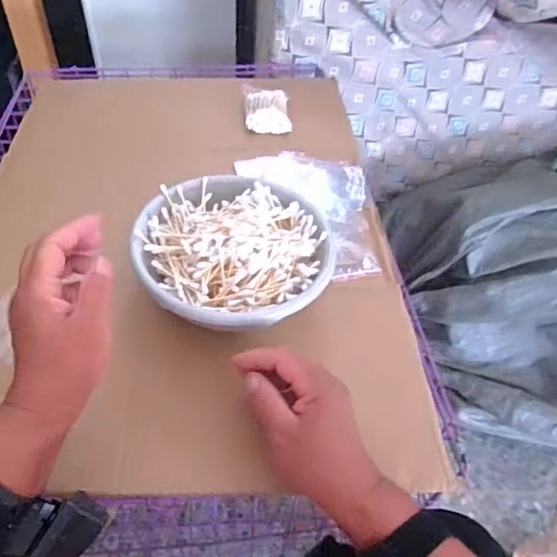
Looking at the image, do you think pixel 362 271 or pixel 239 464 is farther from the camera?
pixel 362 271

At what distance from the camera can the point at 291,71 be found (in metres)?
0.866

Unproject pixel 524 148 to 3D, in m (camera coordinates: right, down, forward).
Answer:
(0.487, -0.259, 1.028)

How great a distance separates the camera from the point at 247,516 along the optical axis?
91.3 centimetres

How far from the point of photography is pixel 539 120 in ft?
3.235

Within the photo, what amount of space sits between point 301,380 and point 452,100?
0.757 m

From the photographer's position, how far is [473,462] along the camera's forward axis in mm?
1053

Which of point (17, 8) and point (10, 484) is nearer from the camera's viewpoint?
point (10, 484)

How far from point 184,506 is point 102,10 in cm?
100.7

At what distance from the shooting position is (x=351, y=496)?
33.5 cm

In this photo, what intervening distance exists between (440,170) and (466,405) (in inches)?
18.44

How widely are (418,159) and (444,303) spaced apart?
299mm

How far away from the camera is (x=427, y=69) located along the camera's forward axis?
0.886 meters

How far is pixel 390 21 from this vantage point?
812 millimetres

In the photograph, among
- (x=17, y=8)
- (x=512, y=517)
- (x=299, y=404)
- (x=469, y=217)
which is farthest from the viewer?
(x=17, y=8)

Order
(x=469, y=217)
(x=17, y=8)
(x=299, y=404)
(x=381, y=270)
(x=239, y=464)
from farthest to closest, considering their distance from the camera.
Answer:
(x=17, y=8) > (x=469, y=217) > (x=381, y=270) > (x=239, y=464) > (x=299, y=404)

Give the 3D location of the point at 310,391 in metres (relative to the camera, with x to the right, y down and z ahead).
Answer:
(0.023, 0.082, 0.360)

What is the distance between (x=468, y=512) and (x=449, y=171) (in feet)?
2.221

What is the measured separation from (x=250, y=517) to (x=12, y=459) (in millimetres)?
717

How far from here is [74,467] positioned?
14.47 inches

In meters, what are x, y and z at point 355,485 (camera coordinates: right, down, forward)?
(0.051, 0.140, 0.337)

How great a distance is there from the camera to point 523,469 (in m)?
1.047

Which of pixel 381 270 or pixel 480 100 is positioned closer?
pixel 381 270
